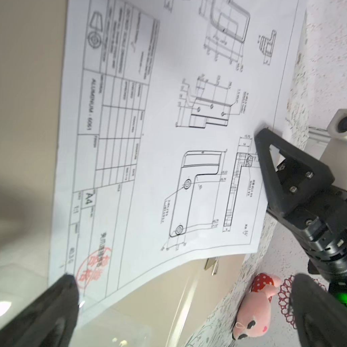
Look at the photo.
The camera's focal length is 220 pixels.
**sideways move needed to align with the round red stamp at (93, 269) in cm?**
left: 5.4

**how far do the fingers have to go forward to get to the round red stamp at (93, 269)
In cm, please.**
3.0

